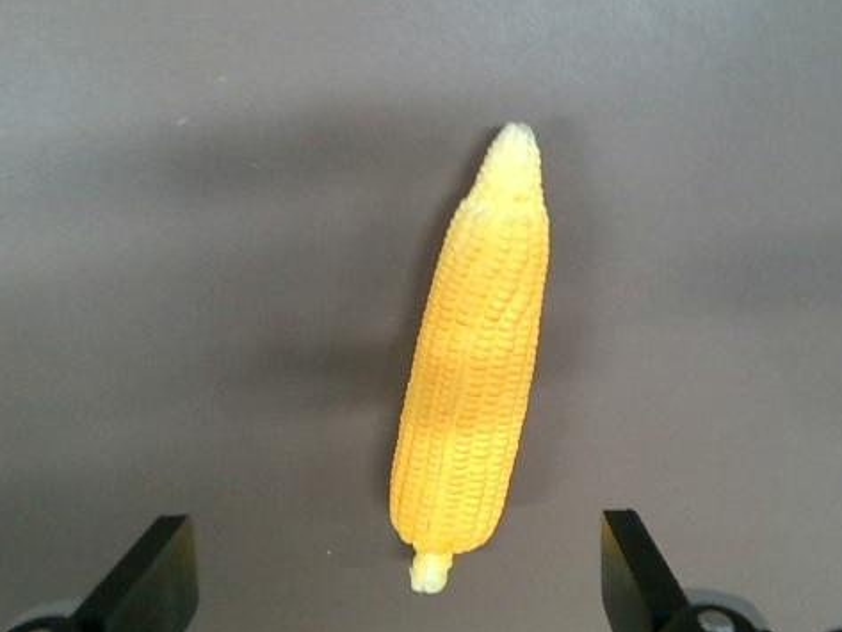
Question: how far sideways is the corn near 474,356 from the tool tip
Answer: 23 millimeters right

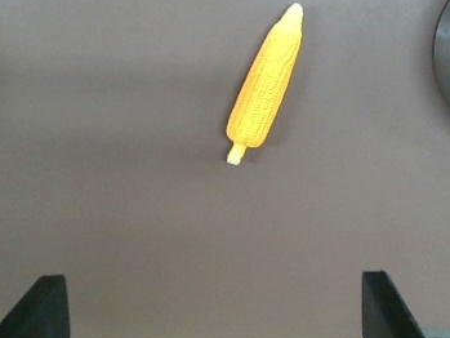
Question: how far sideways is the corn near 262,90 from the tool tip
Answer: 30 millimeters right

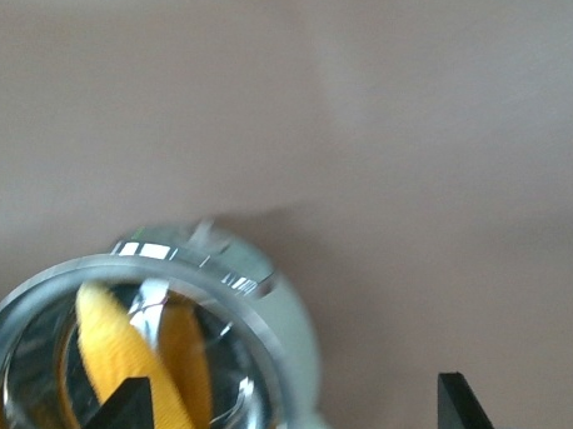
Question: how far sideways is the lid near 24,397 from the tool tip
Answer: 214 millimeters left

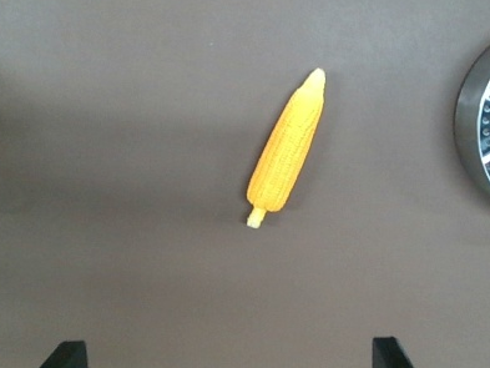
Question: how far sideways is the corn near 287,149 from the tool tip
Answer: 43 millimeters right

